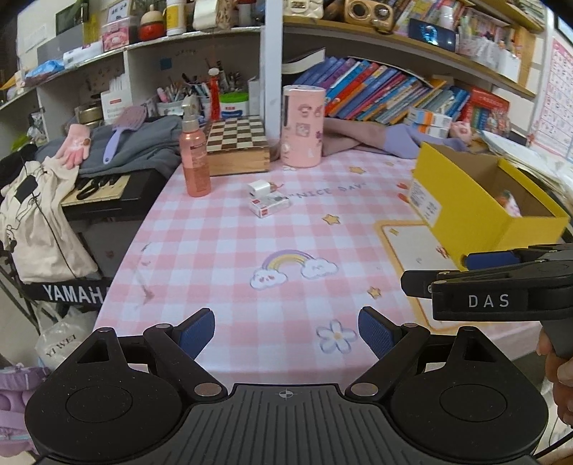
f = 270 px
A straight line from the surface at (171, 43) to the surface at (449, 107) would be nine hundred fifty-five millimetres long.
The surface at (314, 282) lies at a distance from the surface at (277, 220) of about one hundred twenty-eight millimetres.
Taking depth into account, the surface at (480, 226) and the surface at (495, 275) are two hundred thirty-eight millimetres apart.
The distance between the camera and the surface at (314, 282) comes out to three hundred eight millimetres.
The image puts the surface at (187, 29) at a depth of five hundred millimetres.
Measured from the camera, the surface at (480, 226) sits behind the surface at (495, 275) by one hundred eighty-one millimetres.
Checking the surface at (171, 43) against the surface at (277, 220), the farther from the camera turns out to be the surface at (171, 43).
